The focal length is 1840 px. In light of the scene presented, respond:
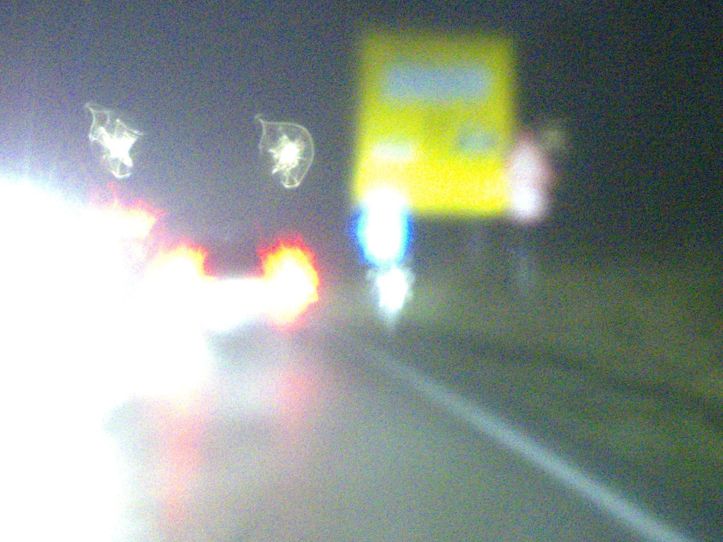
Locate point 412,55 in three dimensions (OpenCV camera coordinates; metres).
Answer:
(1.13, -4.73, 40.69)

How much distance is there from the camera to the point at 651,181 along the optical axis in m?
31.7

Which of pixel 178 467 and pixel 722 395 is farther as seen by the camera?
pixel 722 395

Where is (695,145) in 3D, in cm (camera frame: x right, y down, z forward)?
(583, -218, 3226)

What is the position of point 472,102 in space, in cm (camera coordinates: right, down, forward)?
(245, -371, 4087)

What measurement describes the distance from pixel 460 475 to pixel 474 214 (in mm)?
5753

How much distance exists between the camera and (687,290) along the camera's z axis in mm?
26715

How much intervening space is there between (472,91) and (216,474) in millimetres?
29968

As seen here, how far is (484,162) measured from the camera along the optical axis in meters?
40.9

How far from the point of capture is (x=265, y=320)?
69.8 feet

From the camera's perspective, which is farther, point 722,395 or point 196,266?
point 196,266

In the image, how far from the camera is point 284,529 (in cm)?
946

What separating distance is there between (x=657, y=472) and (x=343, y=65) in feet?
96.0

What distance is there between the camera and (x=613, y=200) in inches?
1254

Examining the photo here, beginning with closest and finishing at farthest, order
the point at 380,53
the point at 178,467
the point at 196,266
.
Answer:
the point at 178,467 → the point at 196,266 → the point at 380,53

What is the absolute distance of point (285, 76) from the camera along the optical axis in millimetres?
40659

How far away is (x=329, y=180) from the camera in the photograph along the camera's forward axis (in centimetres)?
4072

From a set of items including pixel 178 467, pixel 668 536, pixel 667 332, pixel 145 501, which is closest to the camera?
pixel 668 536

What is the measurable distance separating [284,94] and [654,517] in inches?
1227

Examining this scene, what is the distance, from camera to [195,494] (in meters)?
10.7

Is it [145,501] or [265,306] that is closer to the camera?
[145,501]

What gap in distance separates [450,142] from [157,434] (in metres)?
27.4

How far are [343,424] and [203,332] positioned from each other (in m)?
19.8
